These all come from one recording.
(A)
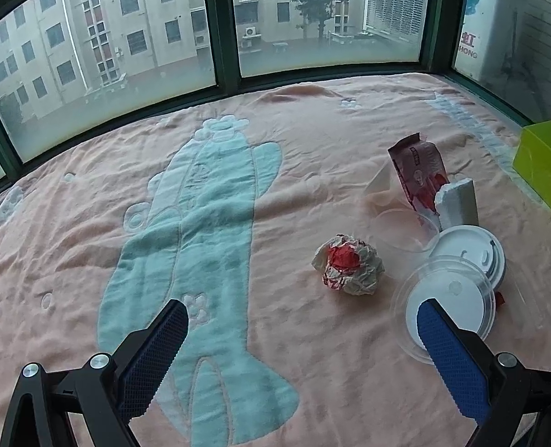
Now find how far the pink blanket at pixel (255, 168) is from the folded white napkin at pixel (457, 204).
10.9 inches
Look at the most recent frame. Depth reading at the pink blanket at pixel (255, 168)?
16.1 inches
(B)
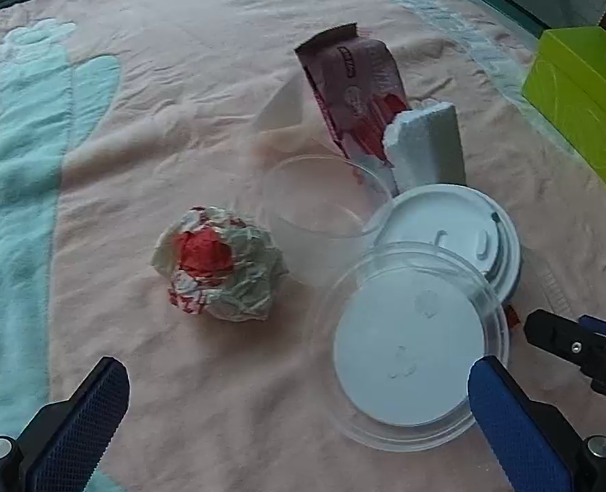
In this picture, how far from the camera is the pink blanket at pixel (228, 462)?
6.9 inches
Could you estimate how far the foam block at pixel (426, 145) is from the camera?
9.5 inches
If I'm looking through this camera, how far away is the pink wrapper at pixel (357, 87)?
10.2 inches
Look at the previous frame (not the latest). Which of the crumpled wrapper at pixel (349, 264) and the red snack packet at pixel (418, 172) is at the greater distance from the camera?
the red snack packet
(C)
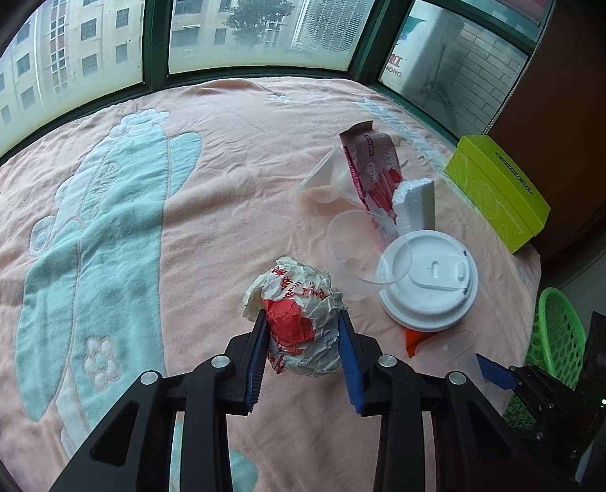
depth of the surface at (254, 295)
4.7 inches
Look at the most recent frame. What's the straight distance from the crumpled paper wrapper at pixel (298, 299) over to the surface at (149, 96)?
19.4 inches
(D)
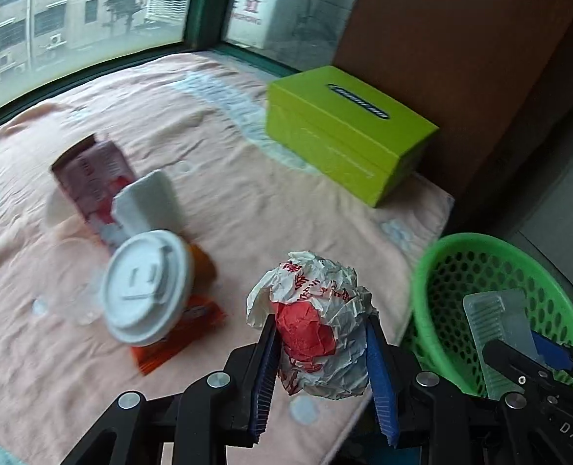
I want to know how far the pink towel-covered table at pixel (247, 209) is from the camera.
13.2 inches
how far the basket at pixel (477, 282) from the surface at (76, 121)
27.3 inches
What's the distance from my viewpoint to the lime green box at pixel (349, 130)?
13.3 inches
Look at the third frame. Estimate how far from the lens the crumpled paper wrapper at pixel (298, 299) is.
4.1 inches
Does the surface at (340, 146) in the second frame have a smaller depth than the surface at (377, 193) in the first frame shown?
yes
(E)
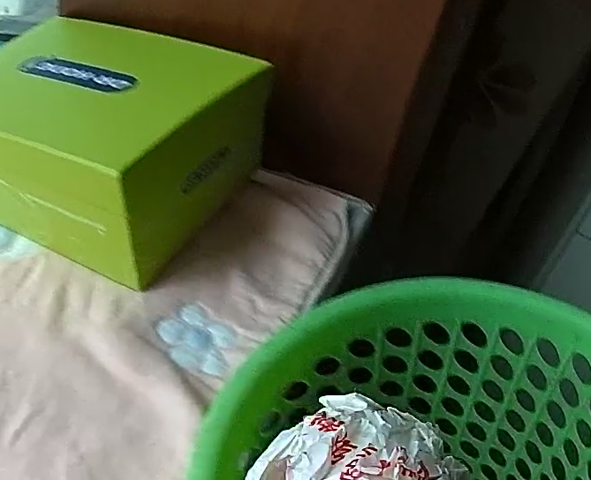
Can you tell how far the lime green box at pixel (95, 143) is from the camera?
10.5 inches
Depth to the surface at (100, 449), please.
9.1 inches
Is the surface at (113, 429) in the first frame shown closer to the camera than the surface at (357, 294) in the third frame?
yes
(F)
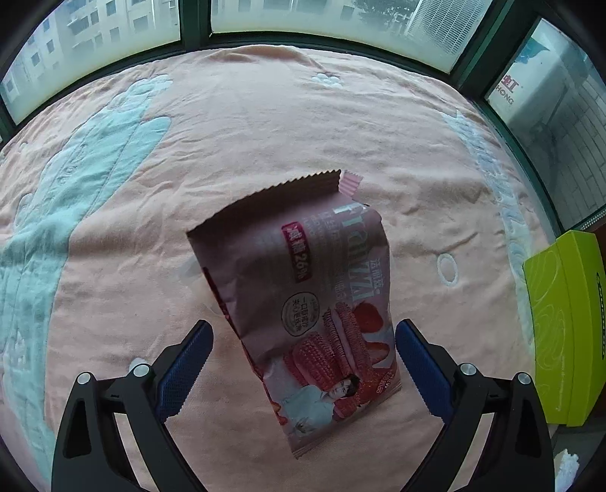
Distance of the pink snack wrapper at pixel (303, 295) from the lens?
3.3 inches
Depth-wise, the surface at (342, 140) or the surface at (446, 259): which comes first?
the surface at (446, 259)
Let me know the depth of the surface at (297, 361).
3.6 inches
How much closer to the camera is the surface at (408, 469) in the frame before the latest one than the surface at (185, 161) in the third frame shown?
5.6 inches
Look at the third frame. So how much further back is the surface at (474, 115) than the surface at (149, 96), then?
19.4 inches
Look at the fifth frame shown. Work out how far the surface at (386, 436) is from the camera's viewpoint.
4.3 inches
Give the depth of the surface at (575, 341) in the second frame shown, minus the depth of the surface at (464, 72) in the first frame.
-19.0 inches
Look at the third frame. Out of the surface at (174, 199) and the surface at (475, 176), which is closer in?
the surface at (174, 199)
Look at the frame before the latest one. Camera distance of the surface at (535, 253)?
26.1 inches
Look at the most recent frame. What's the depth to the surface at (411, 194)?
7.2 inches
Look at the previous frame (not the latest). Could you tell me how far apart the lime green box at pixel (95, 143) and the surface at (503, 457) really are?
13.0 inches
